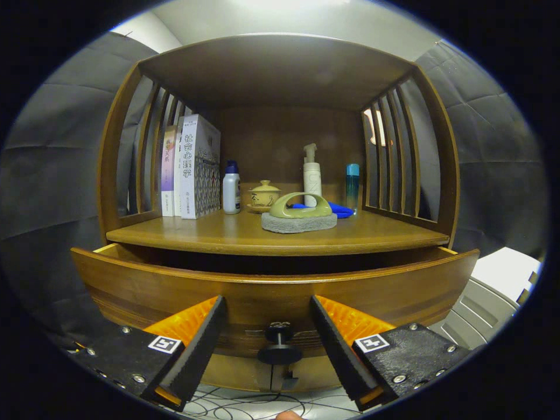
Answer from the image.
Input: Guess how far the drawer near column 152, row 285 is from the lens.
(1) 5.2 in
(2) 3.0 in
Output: (1) 5.2 in
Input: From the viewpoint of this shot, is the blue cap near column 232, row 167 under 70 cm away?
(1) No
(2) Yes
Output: (2) Yes
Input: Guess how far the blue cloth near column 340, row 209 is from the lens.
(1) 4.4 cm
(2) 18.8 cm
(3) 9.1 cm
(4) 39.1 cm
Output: (4) 39.1 cm
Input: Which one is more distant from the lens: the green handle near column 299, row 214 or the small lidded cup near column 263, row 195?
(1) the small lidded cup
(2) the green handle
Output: (1) the small lidded cup
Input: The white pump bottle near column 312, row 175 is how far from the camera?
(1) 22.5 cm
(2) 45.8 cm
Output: (2) 45.8 cm
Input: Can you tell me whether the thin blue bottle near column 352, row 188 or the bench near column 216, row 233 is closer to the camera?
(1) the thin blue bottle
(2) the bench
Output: (2) the bench
